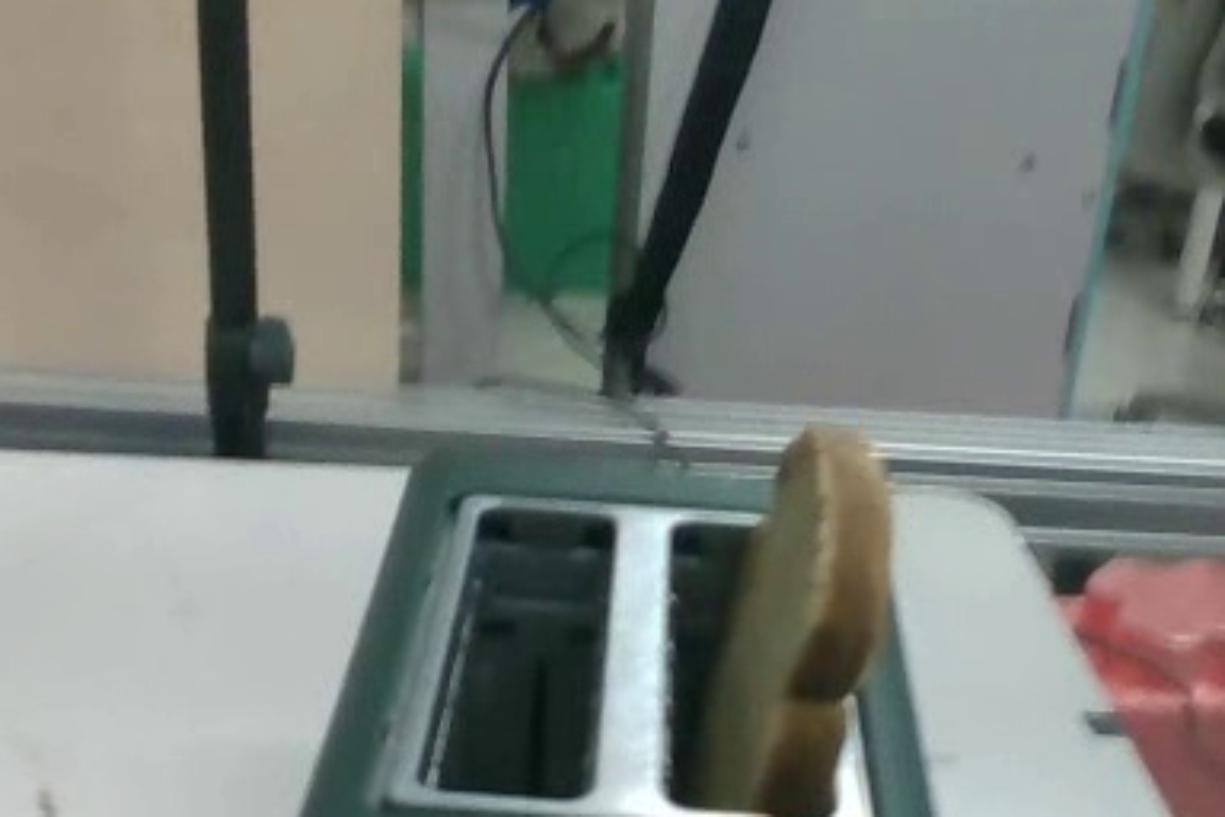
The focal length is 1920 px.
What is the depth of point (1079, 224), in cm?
120.1
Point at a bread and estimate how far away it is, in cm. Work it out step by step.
Location: (808, 617)
Edges: (756, 807), (857, 435)
Size in the image = √((857 - 756)² + (807 - 435)²) = 385 px
Physical size ≈ 8.1 cm
Depth = focal length · physical size / size in the image = 1920 · 8.1 / 385 = 40.4 cm
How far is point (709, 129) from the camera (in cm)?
110.8
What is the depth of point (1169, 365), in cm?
252.0
